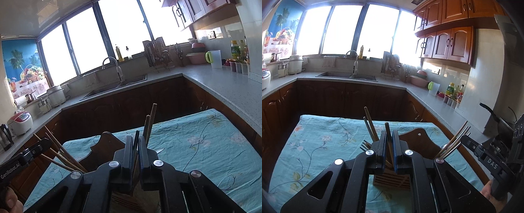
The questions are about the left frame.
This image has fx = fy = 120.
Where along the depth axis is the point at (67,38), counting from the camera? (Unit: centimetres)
170.1 cm.
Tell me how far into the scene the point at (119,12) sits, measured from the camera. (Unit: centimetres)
149.9 cm.
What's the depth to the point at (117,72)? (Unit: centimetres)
164.3 cm.
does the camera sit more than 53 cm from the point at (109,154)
No.
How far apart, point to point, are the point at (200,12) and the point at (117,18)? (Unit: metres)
1.297 m.
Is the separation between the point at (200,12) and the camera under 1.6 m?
Yes.
